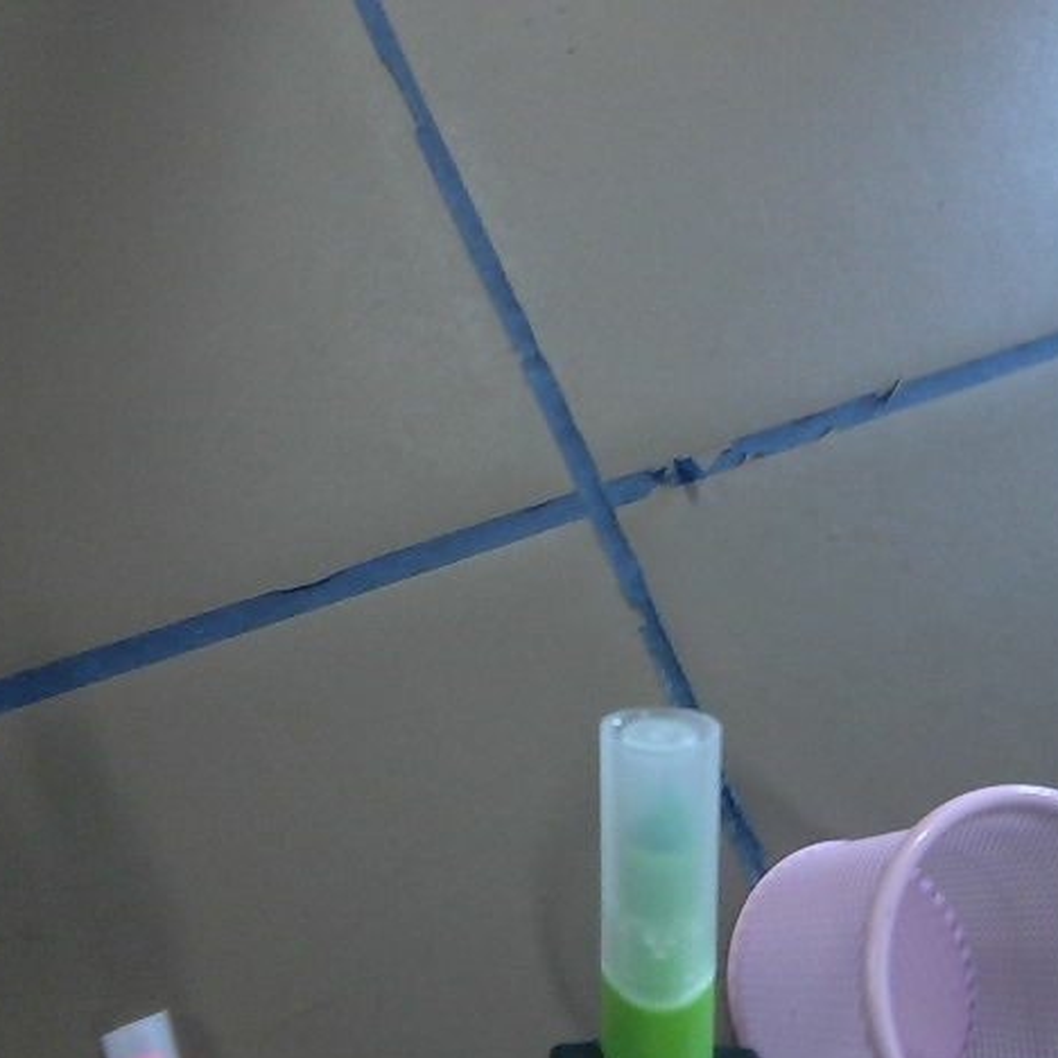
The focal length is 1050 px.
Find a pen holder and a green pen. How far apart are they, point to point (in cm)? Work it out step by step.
Pen holder: pixel (821, 975), depth ≈ 27.1 cm
Green pen: pixel (658, 905), depth ≈ 16.5 cm
Difference in the image plane ≈ 7.3 cm
Depth difference = 27.1 - 16.5 = 10.6 cm
Distance = √(difference in the image plane² + depth difference²) = √(7.3² + 10.6²) = 12.9 cm
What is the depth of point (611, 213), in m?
0.413
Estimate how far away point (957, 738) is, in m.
0.368
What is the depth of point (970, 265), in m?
0.447
